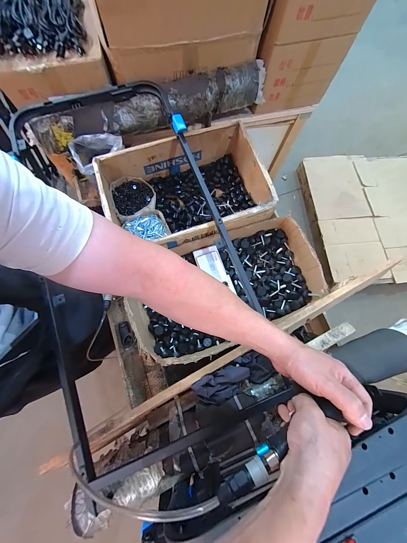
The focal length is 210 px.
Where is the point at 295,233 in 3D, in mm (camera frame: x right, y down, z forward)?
(310, -128, 715)

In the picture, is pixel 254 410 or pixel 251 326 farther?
pixel 254 410

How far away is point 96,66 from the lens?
2.253 ft

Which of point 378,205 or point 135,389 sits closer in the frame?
point 135,389

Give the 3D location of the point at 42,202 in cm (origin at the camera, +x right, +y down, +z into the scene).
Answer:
(-16.8, -7.2, 22.2)

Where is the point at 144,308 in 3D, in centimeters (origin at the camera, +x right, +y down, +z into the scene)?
(-19.2, 12.2, 69.7)

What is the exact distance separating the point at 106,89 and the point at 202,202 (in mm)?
481

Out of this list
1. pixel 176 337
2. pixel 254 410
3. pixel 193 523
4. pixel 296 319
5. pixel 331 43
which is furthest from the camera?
pixel 331 43

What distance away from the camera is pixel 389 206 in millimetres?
1520

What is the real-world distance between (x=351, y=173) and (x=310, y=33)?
1104 millimetres

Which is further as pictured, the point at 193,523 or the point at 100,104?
the point at 100,104

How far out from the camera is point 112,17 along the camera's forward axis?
2.012ft

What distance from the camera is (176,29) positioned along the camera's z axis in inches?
28.90

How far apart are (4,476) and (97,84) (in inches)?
81.32

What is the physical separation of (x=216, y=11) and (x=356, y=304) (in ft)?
5.50

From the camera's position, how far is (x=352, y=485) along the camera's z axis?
31.7 centimetres

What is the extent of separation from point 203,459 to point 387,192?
6.459ft

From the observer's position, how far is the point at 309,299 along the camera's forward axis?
2.289ft

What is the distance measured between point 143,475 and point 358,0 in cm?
144.1

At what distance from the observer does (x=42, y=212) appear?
0.724 feet

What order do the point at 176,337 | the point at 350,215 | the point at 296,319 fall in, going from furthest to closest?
1. the point at 350,215
2. the point at 176,337
3. the point at 296,319

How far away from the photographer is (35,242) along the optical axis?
221 millimetres

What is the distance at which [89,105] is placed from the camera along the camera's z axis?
714mm
